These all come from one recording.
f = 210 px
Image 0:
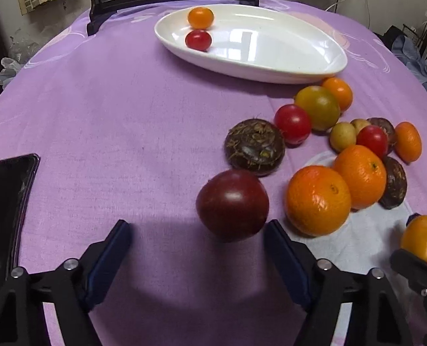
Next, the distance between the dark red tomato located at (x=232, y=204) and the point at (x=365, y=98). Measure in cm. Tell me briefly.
Close to 25.1 centimetres.
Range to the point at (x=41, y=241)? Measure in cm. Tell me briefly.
It's roughly 10.3 centimetres from the lens.
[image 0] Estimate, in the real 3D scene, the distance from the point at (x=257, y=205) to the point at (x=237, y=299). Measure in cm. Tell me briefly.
The distance is about 5.5 centimetres.
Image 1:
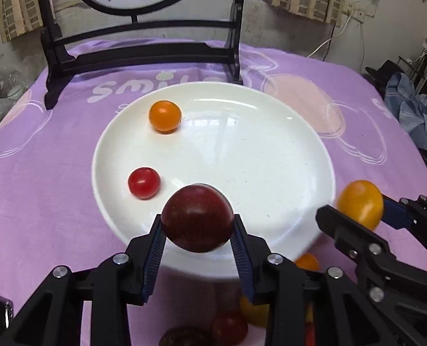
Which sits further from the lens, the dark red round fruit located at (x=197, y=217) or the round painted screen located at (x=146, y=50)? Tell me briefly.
The round painted screen, I'd say.
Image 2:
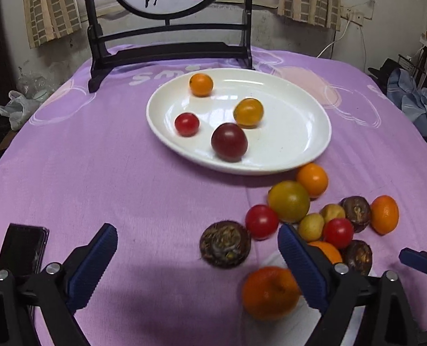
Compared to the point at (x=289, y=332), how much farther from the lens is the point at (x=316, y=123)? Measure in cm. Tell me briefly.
About 14.5 centimetres further away.
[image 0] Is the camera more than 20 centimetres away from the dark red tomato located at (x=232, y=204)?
No
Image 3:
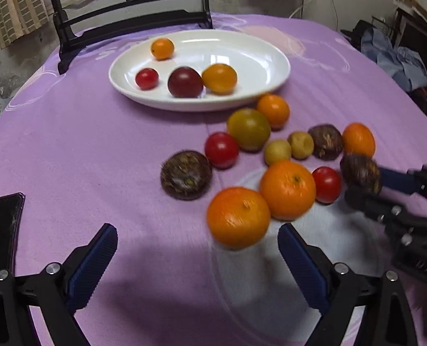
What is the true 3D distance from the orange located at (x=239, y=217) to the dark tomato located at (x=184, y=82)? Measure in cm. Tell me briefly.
Somewhere around 15.1 centimetres.
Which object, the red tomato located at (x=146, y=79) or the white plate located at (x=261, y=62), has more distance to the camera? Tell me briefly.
The white plate, by depth.
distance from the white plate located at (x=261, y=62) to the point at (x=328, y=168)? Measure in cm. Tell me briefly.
Looks like 21.7 centimetres.
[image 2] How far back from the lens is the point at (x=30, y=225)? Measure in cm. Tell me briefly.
I'd say 15.6 centimetres.
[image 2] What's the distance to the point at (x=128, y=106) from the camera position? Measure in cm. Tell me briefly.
30.6 centimetres from the camera.
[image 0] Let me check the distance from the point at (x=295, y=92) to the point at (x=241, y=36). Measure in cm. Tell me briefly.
The distance is about 13.9 centimetres.
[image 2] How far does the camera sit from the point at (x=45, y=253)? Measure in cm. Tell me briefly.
It's about 14.6 centimetres away.
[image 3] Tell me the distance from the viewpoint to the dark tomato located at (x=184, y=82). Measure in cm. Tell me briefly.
About 19.9 centimetres from the camera.
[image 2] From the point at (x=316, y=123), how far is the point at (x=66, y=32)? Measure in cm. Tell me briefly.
About 114.0 centimetres.
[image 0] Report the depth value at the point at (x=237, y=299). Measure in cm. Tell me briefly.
9.8 centimetres, roughly.
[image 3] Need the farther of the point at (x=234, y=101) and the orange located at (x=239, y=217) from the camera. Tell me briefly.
The point at (x=234, y=101), it's more distant.
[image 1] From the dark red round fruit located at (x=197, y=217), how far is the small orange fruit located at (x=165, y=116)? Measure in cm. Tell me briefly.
Around 16.1 centimetres.
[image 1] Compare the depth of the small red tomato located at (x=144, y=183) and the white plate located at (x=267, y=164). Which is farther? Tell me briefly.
The white plate.
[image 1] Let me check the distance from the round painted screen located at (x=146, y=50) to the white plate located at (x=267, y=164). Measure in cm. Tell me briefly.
I get 28.1 centimetres.
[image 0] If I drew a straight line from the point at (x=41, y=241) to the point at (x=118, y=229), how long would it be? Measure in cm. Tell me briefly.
~7.5 centimetres
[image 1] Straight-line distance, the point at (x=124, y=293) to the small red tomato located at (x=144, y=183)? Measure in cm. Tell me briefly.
My estimate is 12.3 centimetres.
